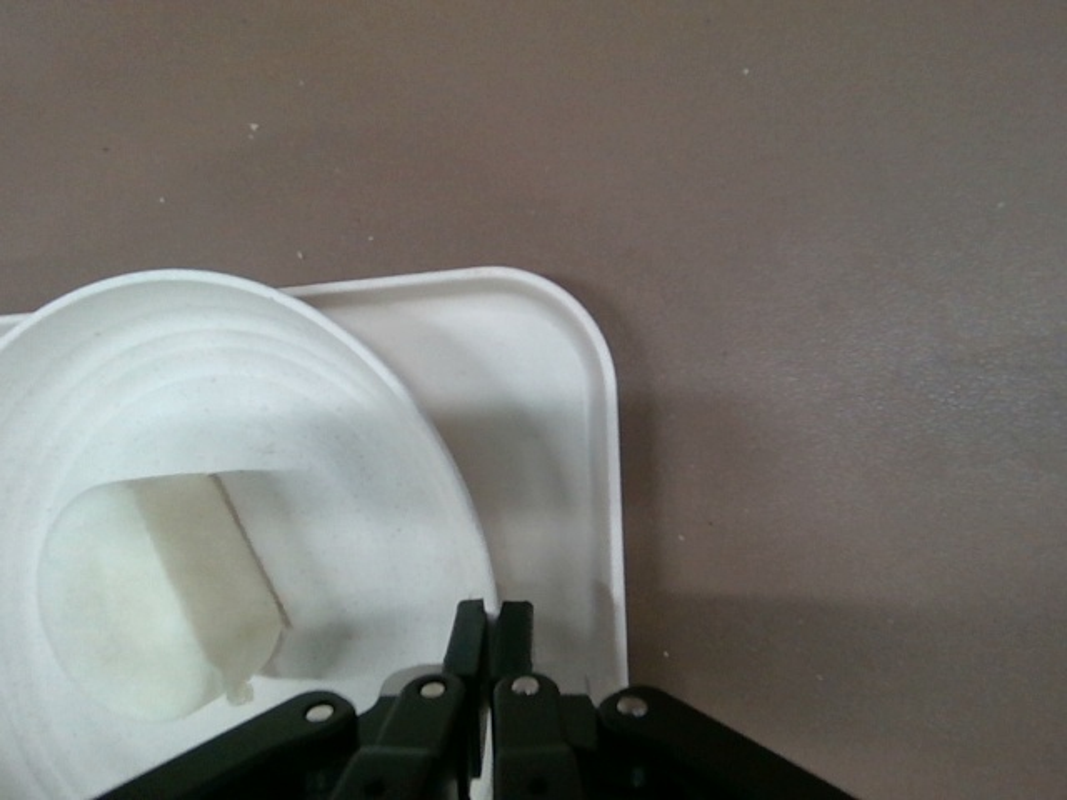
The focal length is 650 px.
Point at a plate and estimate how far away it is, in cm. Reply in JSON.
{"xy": [252, 359], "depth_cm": 18.6}
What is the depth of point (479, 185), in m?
0.188
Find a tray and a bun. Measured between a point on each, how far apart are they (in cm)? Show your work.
Tray: pixel (551, 359), depth ~ 17.4 cm
Bun: pixel (159, 594), depth ~ 15.6 cm
Gap in the image plane ~ 11.2 cm
Depth gap = 17.4 - 15.6 = 1.8 cm
Total distance = sqrt(gap in the image plane**2 + depth gap**2) = sqrt(11.2**2 + 1.8**2) = 11.3 cm
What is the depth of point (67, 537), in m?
0.159
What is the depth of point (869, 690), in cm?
16.1
